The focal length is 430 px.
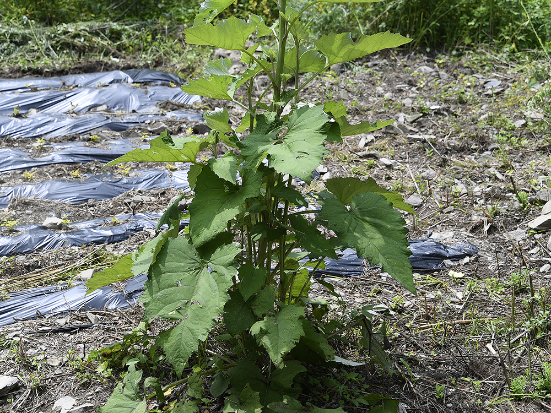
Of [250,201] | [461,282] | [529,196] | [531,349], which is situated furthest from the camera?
[529,196]

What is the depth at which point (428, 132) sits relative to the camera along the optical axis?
4086 mm

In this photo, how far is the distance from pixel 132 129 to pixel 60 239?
1993 millimetres

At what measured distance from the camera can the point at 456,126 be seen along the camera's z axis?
3.99 meters

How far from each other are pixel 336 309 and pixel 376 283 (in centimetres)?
37

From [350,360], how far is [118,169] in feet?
8.90

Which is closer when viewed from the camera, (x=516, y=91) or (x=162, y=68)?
(x=516, y=91)

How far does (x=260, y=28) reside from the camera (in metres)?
1.33

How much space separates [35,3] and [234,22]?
7.53 metres

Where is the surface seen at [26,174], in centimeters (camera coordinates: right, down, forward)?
(-199, -25, 341)

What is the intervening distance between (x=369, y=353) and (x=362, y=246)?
1.94 ft

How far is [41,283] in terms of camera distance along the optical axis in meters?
2.30

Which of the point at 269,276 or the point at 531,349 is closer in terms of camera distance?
the point at 269,276

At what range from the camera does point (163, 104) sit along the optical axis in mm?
4889

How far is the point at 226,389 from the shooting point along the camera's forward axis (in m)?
1.50

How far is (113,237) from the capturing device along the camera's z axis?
8.91 ft

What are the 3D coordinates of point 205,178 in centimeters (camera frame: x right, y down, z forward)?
(-21, -8, 128)

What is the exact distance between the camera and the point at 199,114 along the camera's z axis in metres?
4.70

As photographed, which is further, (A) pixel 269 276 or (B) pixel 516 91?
(B) pixel 516 91

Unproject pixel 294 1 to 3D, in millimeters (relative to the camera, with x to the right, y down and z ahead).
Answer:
(275, -2967, 6221)

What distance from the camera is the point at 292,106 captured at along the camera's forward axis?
1323 millimetres

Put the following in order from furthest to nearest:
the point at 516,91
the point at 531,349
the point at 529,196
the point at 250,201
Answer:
the point at 516,91 > the point at 529,196 > the point at 531,349 > the point at 250,201

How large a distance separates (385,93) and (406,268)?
13.5ft
